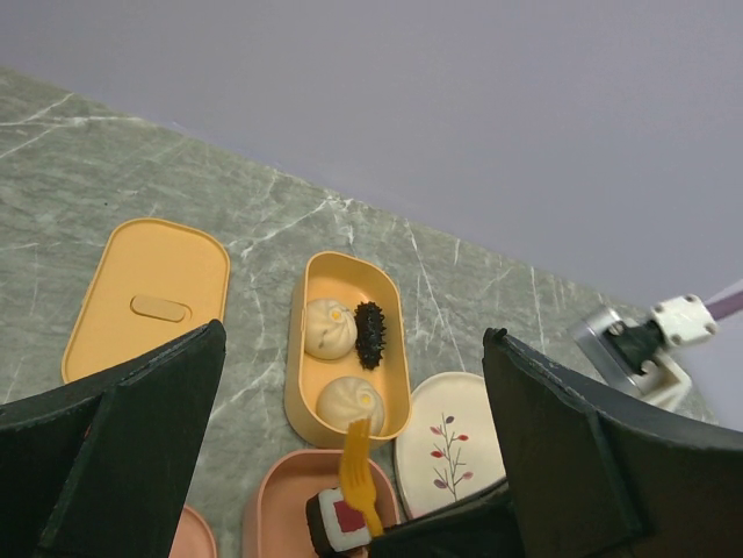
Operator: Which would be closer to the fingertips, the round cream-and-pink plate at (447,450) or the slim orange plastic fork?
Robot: the slim orange plastic fork
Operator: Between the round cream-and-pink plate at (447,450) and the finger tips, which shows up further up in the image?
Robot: the finger tips
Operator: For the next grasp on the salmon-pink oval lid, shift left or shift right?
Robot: left
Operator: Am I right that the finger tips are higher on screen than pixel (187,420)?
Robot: yes
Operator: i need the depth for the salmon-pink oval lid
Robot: 28.2 cm
